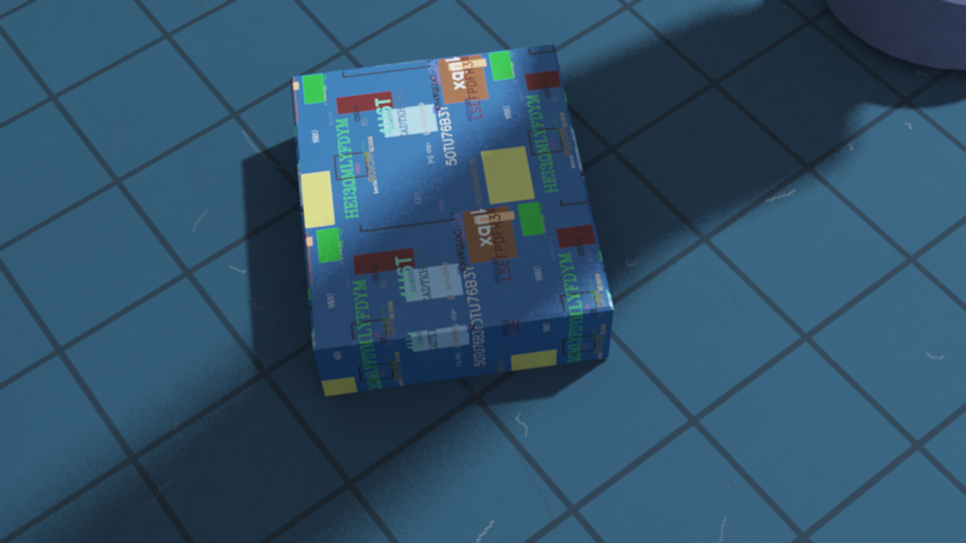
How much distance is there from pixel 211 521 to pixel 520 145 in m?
0.13

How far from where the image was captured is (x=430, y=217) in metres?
0.36

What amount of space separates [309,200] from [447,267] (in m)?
0.04

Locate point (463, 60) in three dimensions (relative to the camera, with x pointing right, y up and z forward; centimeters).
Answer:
(-0.5, 5.9, 38.5)

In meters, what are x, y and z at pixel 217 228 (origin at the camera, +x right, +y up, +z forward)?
(-0.075, 0.012, 0.389)

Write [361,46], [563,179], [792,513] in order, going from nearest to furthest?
[792,513] → [563,179] → [361,46]

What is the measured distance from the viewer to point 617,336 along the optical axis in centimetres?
36.7

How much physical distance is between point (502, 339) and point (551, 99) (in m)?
0.07

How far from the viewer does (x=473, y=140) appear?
14.58 inches

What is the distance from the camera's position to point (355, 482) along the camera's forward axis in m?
0.35

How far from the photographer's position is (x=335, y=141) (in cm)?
37.1

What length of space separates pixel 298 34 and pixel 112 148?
0.222ft

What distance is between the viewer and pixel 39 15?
434 mm

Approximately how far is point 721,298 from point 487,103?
8.3 centimetres

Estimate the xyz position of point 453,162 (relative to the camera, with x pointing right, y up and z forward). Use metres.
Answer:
(-0.008, 0.029, 0.367)

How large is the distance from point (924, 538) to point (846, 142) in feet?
0.40

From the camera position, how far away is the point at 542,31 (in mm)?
426

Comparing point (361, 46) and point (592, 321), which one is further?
point (361, 46)

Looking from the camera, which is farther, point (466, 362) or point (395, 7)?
point (395, 7)

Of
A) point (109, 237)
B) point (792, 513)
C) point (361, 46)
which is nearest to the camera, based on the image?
point (792, 513)

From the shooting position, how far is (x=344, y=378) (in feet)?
1.16

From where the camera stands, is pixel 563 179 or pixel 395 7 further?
pixel 395 7

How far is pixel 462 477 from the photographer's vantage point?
0.35 metres
